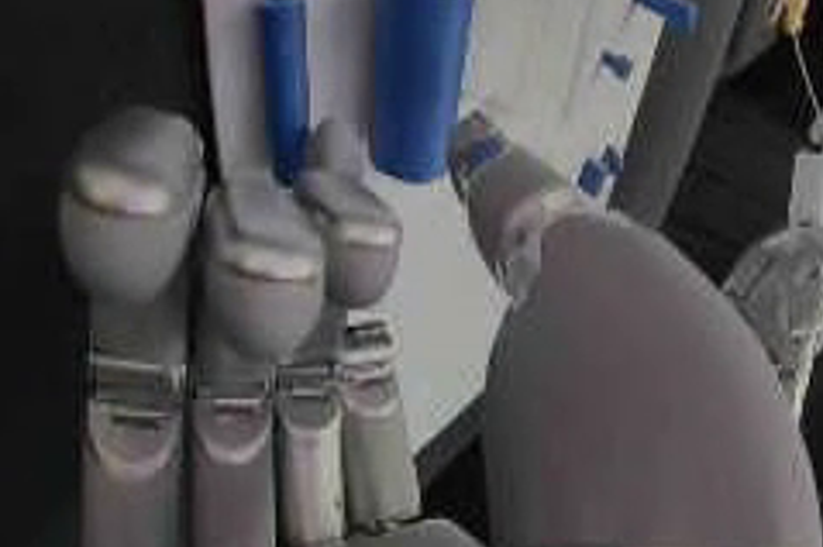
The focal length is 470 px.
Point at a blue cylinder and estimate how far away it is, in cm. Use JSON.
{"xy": [421, 12], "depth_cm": 13.7}
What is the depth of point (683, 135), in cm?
63.0
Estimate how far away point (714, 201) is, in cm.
148.7
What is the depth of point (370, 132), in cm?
18.1
